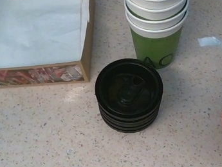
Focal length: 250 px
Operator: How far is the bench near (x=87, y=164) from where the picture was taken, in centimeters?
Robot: 35.5 cm.
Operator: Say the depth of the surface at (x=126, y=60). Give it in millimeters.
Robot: 355 mm.
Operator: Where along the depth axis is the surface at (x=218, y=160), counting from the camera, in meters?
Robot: 0.330 m.
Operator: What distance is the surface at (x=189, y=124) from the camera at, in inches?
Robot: 14.4 in.
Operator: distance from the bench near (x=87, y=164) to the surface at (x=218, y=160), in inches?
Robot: 7.2 in.
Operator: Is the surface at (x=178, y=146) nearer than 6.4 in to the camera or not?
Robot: No.
